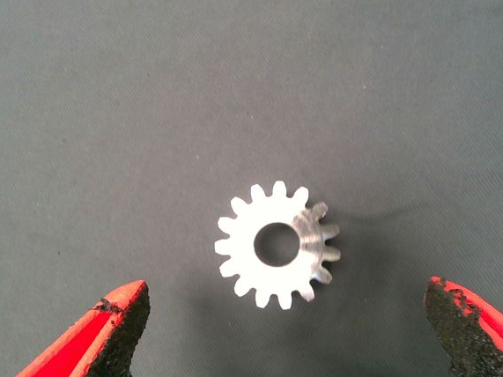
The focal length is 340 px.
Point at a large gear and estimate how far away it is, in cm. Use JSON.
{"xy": [277, 208], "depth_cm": 12.2}
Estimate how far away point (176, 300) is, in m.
0.14
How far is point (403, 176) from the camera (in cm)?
13.7
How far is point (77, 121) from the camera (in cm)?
15.0
